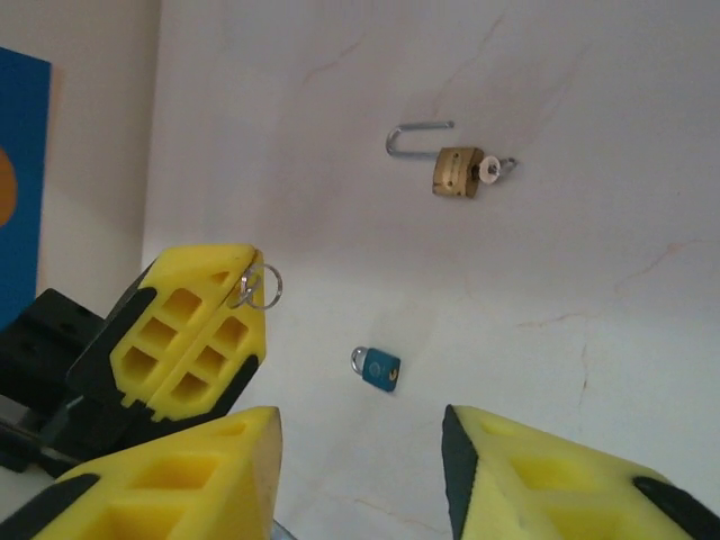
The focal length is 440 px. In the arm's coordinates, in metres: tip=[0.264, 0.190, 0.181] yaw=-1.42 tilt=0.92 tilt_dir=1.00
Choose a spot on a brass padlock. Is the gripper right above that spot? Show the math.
Brass padlock: at (455, 172)
Going straight down, the gripper lands at: (609, 361)
Gap right in the image ≈ -0.077 m
Gap up in the image ≈ 0.107 m
Image right, in the arm's axes = (cos(yaw), sin(yaw)) = (cos(-1.42), sin(-1.42)) = (0.150, -0.989)
Image up, in the arm's axes = (-sin(yaw), cos(yaw)) = (0.989, 0.150)
Move = gap right * image right + gap up * image up = -0.077 * (0.150, -0.989) + 0.107 * (0.989, 0.150) = (0.094, 0.092) m
Target = tip + move = (0.264, 0.190) + (0.094, 0.092) = (0.358, 0.282) m
Distance to move = sqrt(0.094^2 + 0.092^2) = 0.132 m
Lined up (within 0.02 m)? 0.132 >= 0.02, so no
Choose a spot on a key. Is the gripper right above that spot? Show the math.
Key: at (377, 367)
Going straight down, the gripper lands at: (609, 361)
Gap right in the image ≈ -0.145 m
Gap up in the image ≈ -0.015 m
Image right, in the arm's axes = (cos(yaw), sin(yaw)) = (cos(-1.42), sin(-1.42)) = (0.150, -0.989)
Image up, in the arm's axes = (-sin(yaw), cos(yaw)) = (0.989, 0.150)
Move = gap right * image right + gap up * image up = -0.145 * (0.150, -0.989) + (-0.015) * (0.989, 0.150) = (-0.037, 0.141) m
Target = tip + move = (0.264, 0.190) + (-0.037, 0.141) = (0.227, 0.331) m
Distance to move = sqrt((-0.037)^2 + 0.141^2) = 0.146 m
Lined up (within 0.02 m)? 0.146 >= 0.02, so no
